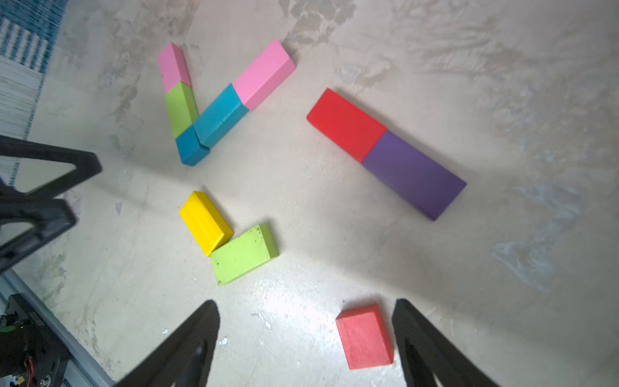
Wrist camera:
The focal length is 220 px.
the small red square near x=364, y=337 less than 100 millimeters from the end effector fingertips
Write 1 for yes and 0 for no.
1
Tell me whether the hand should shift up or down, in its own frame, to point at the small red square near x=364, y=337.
down
